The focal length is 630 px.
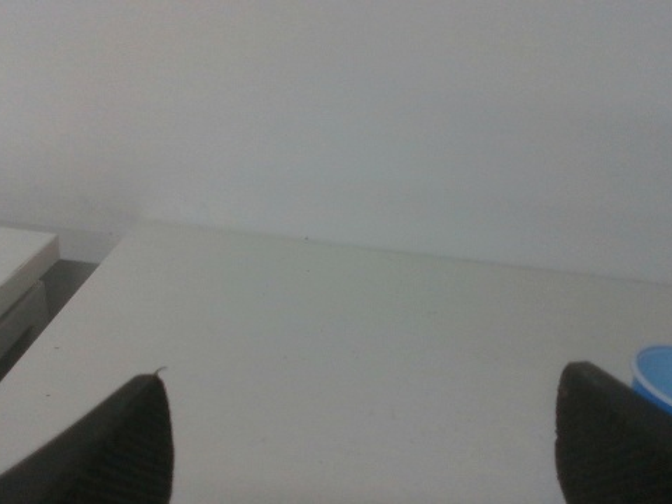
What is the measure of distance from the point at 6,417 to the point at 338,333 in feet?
0.75

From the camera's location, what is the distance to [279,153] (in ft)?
2.01

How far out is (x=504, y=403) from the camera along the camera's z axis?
437mm

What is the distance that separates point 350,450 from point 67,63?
0.44 meters

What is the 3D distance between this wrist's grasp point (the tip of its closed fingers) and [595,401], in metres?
0.04

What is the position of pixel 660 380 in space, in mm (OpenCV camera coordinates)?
(197, 78, 382)

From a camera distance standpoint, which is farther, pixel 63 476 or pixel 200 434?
pixel 200 434

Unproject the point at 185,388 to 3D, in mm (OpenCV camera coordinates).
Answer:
(-98, 89, 415)

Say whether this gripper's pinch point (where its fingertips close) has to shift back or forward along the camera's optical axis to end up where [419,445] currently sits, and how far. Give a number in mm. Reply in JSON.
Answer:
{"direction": "forward", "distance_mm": 271}

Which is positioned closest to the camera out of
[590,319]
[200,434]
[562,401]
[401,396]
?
[562,401]

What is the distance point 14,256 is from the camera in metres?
0.55

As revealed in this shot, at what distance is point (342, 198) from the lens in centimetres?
62.9

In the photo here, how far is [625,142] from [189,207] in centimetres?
42.7

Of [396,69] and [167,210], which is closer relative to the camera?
[396,69]

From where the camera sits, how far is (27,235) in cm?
58.9

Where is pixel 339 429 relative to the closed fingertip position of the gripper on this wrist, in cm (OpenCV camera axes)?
(-0.4, 8.2, 27.7)

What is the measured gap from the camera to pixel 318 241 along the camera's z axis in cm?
64.5

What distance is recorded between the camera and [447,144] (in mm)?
600

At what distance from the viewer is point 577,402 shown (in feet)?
0.35

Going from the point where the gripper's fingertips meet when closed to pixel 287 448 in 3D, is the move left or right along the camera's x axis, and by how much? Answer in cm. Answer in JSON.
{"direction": "left", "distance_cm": 3.5}

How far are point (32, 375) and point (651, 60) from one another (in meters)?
0.55

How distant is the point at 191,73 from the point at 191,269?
0.590 feet

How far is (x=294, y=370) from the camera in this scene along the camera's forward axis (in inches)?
17.48

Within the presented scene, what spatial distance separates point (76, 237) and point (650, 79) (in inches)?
22.78

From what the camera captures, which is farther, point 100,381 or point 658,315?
point 658,315

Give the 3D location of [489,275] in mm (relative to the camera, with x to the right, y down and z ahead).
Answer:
(150, 23, 616)

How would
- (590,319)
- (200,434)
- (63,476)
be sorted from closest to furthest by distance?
(63,476) → (200,434) → (590,319)
